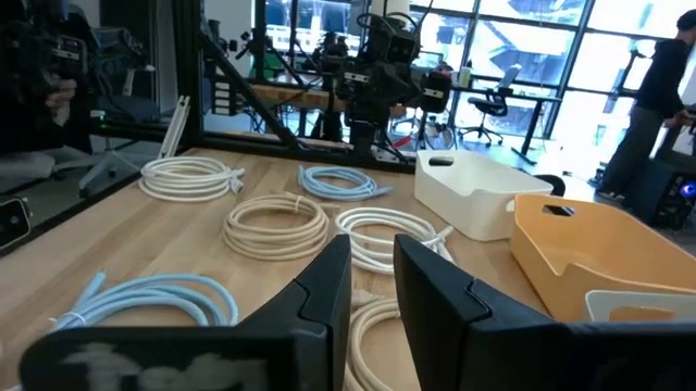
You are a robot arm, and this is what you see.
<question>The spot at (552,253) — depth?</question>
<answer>495 mm</answer>
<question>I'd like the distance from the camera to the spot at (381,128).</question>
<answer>745 mm</answer>
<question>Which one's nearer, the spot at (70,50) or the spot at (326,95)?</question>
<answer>the spot at (70,50)</answer>
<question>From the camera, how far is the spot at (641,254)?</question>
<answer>421 mm</answer>
